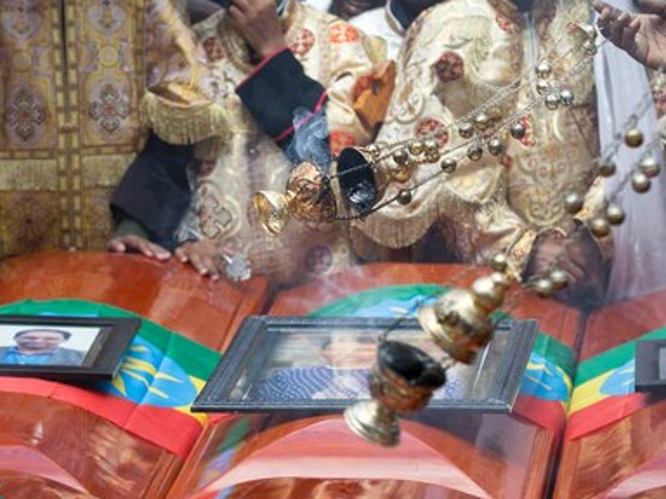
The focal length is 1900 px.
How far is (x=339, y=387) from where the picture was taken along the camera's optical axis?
16.8ft

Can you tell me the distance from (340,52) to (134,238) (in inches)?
35.2

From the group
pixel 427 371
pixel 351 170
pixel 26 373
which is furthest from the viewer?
pixel 26 373

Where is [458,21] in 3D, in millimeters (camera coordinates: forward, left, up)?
(5994, -396, 721)

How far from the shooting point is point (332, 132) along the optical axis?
5991 mm

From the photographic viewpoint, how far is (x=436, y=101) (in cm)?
596

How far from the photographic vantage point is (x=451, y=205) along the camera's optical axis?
5.91 metres

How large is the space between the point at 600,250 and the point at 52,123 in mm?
1833

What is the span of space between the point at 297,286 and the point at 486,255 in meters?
0.61

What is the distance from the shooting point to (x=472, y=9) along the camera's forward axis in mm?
5998

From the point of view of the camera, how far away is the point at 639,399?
201 inches

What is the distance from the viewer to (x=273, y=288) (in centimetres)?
611

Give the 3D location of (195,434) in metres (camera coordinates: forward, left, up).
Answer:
(5.42, 0.39, -0.52)

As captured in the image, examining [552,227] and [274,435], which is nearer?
[274,435]

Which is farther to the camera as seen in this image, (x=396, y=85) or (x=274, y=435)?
(x=396, y=85)

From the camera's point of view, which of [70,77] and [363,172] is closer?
[363,172]

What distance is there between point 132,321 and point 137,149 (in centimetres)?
79

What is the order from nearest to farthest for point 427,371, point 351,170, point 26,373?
point 427,371, point 351,170, point 26,373

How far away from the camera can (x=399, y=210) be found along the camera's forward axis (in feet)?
19.4

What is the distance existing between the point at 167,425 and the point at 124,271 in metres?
0.80

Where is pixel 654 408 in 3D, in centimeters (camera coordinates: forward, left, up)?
(501, -86, -42)

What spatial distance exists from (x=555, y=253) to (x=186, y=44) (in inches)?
56.6

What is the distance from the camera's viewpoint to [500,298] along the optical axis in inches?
101
